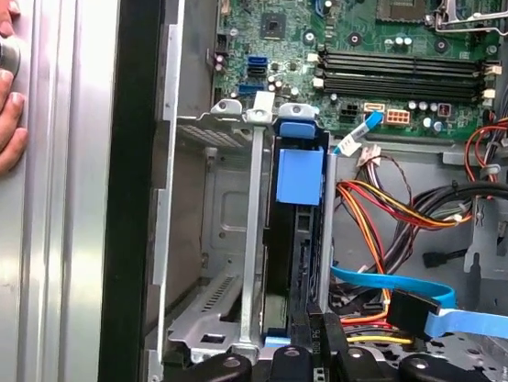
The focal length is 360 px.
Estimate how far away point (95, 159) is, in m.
0.338
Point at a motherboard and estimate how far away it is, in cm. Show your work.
Location: (339, 39)
Opposite edges: (216, 47), (497, 54)
Span in pixels = √((497 - 216)² + (54 - 47)²) = 281 px
Real span ≈ 24.1 cm
Depth = focal length × real span / span in pixels = 360 × 24.1 / 281 = 30.9 cm
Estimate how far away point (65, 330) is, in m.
0.341
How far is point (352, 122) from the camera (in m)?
0.313
